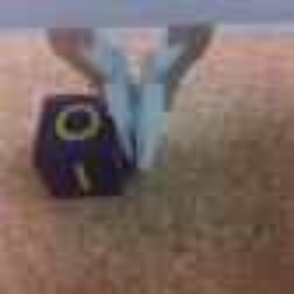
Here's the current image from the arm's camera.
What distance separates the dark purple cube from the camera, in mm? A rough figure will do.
150

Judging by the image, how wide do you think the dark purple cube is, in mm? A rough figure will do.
35

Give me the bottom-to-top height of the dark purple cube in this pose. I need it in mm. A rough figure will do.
38

